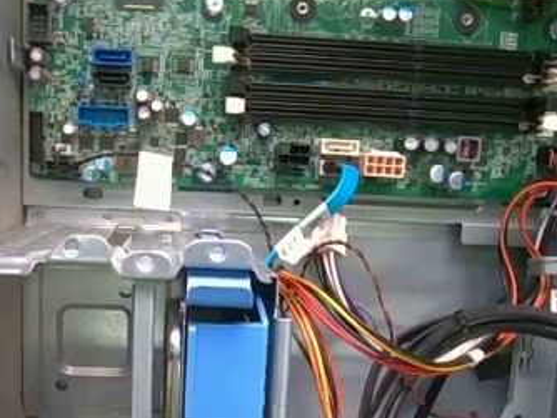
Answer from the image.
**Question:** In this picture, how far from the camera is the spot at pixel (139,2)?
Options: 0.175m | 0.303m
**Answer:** 0.303m

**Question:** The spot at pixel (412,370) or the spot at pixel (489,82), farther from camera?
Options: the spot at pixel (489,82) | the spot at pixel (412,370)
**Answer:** the spot at pixel (489,82)

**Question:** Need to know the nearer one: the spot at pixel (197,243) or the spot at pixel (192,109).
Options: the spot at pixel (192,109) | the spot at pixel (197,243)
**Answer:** the spot at pixel (197,243)

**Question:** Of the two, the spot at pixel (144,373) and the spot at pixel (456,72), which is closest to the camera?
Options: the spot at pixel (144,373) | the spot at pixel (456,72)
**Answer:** the spot at pixel (144,373)

